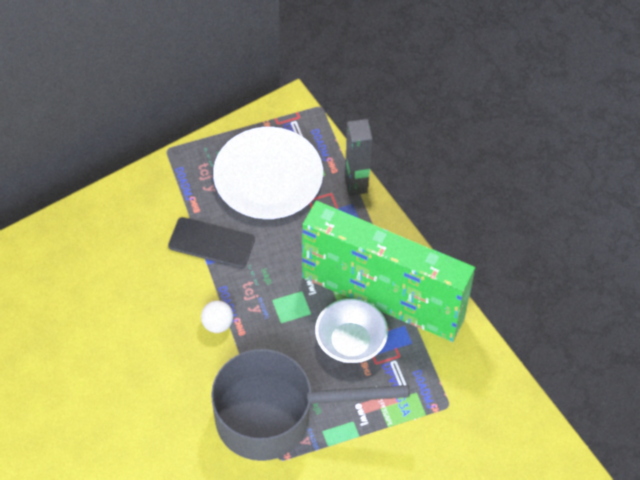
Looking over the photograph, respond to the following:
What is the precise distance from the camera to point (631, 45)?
412.3 centimetres

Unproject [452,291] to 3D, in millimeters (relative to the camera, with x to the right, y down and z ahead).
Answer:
(226, 88, 2790)

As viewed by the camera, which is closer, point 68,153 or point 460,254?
point 68,153

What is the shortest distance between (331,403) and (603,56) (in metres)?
1.599

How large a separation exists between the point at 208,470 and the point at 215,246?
1.448 feet

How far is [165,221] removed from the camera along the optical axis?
3.060 meters

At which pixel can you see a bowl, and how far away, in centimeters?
(351, 330), 294.2 centimeters

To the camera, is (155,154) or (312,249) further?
(155,154)

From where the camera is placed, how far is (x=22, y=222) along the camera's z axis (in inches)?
120.26

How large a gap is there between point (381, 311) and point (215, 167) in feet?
1.405

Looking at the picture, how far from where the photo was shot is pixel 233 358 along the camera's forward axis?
2808 mm

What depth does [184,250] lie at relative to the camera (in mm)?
3018

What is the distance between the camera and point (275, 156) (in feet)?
10.278

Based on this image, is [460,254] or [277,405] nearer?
[277,405]

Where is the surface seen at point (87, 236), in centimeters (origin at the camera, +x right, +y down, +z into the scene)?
(-43.3, -0.7, 304.1)

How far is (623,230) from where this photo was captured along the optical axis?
3842 millimetres

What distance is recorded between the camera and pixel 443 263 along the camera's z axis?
2.802m

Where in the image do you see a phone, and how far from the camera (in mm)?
(211,242), 3027 mm

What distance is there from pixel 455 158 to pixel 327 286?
3.424 feet
